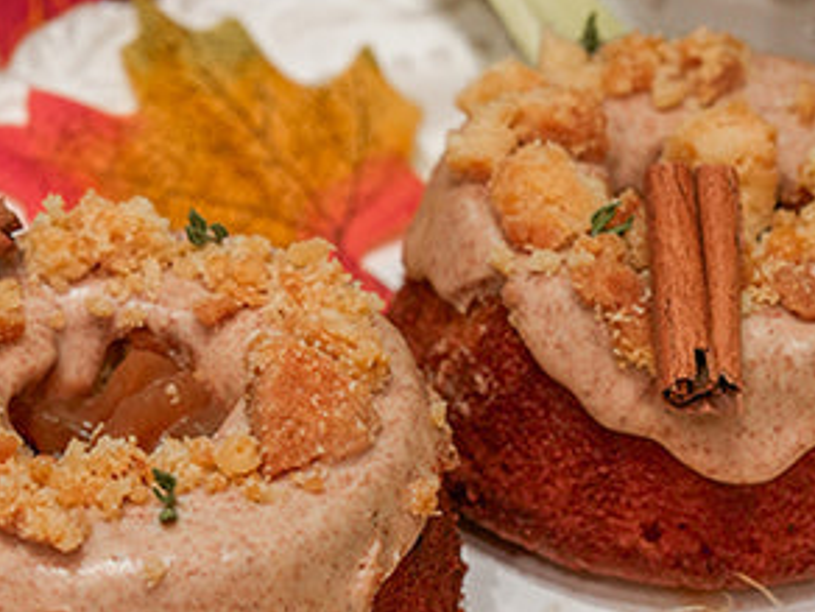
(1) How far away from the viewer does the cinnamon stick at pixel <693, 280> sit? A rough figure will do.
Solution: Depth: 44 centimetres.
(2) How wide does the hand have to open to take the cinnamon stick at pixel <693, 280>? A rough figure will do.
Solution: Roughly 1 centimetre.
